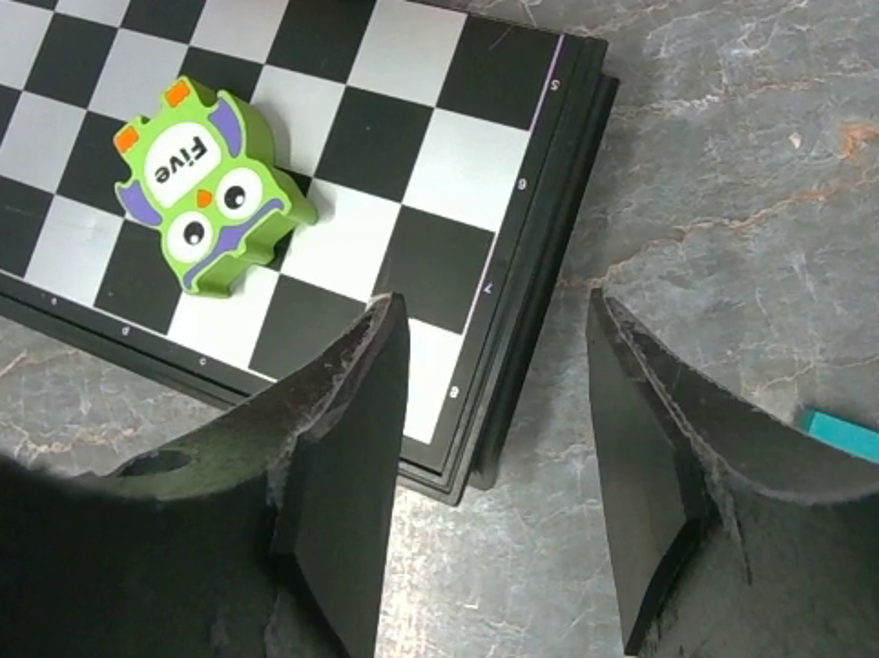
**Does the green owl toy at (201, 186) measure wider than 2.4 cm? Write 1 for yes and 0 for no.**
1

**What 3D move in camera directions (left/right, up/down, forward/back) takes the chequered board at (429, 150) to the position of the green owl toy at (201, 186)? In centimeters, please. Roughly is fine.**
Left 8 cm, then down 1 cm, then back 0 cm.

